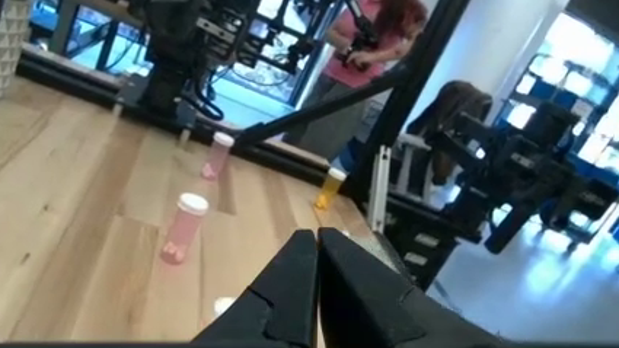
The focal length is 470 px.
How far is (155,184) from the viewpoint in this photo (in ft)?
1.788

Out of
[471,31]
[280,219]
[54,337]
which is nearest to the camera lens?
[54,337]

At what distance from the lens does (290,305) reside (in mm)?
69

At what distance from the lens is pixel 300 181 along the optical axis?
80.3 centimetres

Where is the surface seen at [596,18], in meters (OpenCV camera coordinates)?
(2.493, -1.363, 4.280)

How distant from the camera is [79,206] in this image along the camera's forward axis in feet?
1.413

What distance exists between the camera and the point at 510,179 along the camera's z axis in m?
0.875

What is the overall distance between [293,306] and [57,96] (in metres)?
0.685

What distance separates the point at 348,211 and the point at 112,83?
43.8cm

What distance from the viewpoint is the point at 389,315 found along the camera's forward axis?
67mm

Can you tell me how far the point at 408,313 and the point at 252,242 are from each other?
0.469m

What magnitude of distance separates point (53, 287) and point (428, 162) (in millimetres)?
2294

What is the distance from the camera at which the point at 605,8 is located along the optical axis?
167.85 inches

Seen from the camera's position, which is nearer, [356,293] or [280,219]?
[356,293]

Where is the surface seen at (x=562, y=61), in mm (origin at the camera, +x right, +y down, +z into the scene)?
(2202, -983, 4273)

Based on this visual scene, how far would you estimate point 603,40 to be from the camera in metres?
4.268

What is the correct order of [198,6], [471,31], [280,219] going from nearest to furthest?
[198,6], [280,219], [471,31]

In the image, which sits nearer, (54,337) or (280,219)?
(54,337)

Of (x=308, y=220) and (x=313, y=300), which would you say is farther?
(x=308, y=220)

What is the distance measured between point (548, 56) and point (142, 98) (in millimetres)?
4339

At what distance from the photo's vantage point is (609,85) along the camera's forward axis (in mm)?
4312

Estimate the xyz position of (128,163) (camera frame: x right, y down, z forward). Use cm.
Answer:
(-22.1, -1.3, 55.9)

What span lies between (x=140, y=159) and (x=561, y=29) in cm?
448.6
